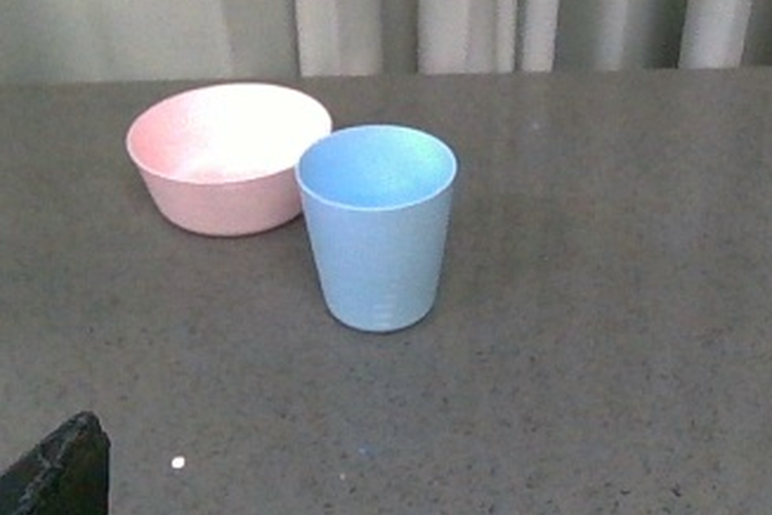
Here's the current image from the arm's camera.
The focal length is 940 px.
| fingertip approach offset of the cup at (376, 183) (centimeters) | 35.8 |
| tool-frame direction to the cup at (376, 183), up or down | down |
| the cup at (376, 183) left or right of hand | left |
